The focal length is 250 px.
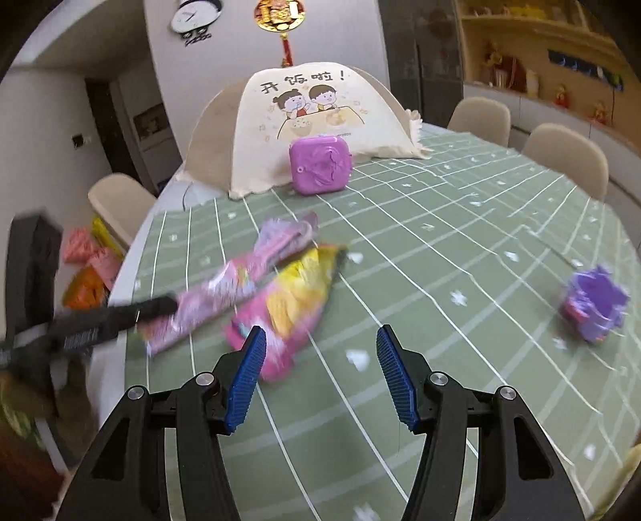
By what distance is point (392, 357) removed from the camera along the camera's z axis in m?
0.09

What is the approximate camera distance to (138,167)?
2.97 meters

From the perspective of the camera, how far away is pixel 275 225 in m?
0.29

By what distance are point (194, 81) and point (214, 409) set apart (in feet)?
6.64

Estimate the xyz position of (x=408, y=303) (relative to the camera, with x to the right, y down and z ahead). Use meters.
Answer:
(0.071, 0.028, 0.192)

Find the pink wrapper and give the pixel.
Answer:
[216,297]

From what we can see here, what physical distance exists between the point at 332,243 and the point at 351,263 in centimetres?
3.7

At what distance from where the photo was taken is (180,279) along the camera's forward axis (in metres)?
0.26

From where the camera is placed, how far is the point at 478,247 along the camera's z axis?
226mm

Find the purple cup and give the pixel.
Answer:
(595, 305)

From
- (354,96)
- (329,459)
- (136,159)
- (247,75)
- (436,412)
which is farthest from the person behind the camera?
(136,159)

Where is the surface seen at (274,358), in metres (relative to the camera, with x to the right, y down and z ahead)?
(-0.031, 0.059, 0.155)

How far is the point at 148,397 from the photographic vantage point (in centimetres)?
6.1

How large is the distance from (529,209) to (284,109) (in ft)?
1.49

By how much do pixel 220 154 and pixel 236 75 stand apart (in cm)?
140.5

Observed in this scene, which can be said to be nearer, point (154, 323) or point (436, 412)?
point (436, 412)

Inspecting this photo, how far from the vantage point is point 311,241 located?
0.884 feet

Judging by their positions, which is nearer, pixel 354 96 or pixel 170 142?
pixel 354 96

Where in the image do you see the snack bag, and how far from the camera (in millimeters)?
(293, 297), 187 millimeters

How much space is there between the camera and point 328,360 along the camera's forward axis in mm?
168
